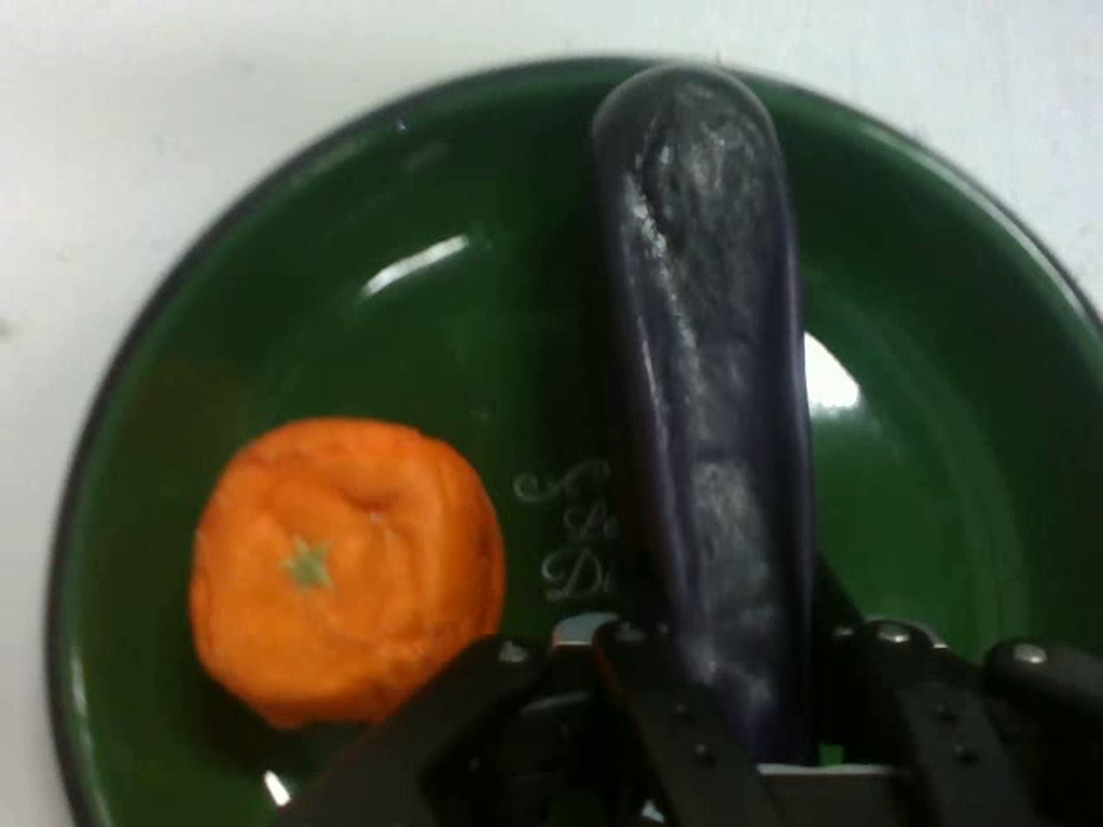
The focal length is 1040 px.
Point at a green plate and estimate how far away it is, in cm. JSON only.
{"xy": [965, 447], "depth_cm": 23.7}
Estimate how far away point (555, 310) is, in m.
0.24
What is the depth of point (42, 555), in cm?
23.5
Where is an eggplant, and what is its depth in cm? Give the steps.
Position in the image: (707, 378)
Opposite edges: (632, 426), (805, 403)
Apparent size = sqrt((805 - 632)^2 + (426 - 403)^2) = 175 px
Physical size ≈ 2.8 cm
Depth = focal length * physical size / apparent size = 1040 * 2.8 / 175 = 16.6 cm
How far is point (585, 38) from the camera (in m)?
0.26
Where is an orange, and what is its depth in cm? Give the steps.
Position in the image: (345, 569)
Opposite edges: (192, 573), (504, 573)
Apparent size = 504 - 192 = 312 px
Physical size ≈ 5.7 cm
Depth = focal length * physical size / apparent size = 1040 * 5.7 / 312 = 19.0 cm
